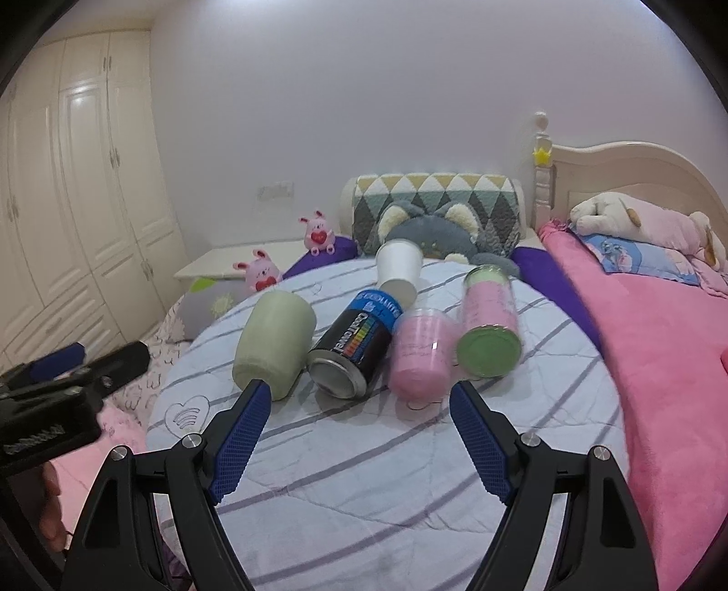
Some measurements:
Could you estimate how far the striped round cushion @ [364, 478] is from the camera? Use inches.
The camera is 7.5 inches from the striped round cushion @ [364, 478].
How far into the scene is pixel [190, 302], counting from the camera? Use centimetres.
Roughly 114.9 centimetres.
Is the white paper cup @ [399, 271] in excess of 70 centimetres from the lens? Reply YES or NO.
NO
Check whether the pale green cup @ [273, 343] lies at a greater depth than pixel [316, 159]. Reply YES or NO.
NO
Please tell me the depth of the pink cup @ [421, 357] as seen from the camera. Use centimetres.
Its depth is about 22.7 centimetres.
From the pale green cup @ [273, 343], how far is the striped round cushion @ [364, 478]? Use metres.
Straight line: 0.147 metres.
